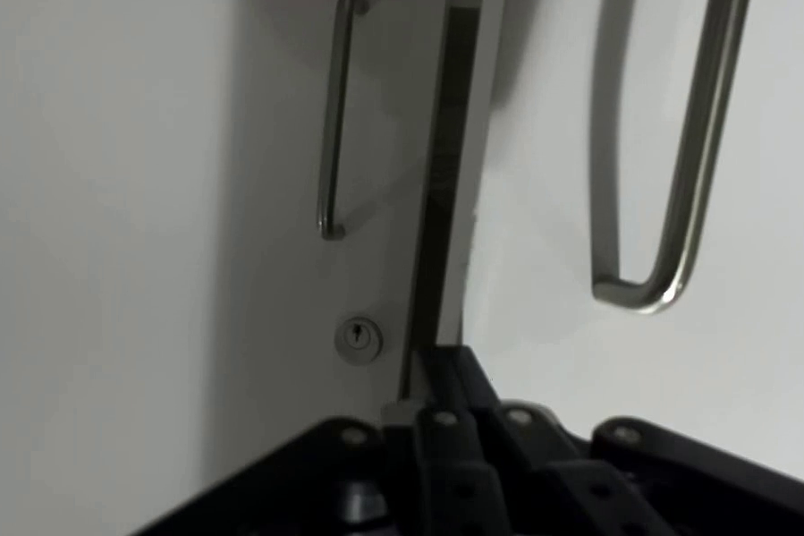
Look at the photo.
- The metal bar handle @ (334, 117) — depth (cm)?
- Estimated at 29.7 centimetres.
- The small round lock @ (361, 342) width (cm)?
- Maybe 2.4 centimetres.
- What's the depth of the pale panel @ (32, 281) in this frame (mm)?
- Its depth is about 361 millimetres.
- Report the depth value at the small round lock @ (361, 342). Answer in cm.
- Looks like 32.4 centimetres.
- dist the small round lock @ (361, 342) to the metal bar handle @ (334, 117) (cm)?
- approx 10.7 centimetres
